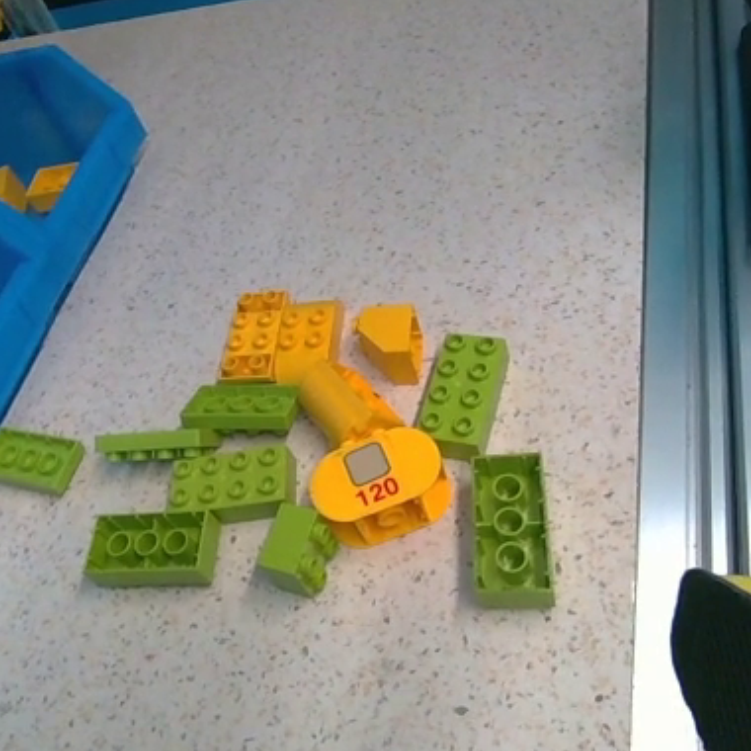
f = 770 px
Suppose a half-photo thumbnail must include the small green lego at pixel (242, 485). Which half, right or left, should it show?
left
To tow the small green lego at pixel (242, 485) further from the centre of the photo, which side of it should the rope be tied to, left or right?
left
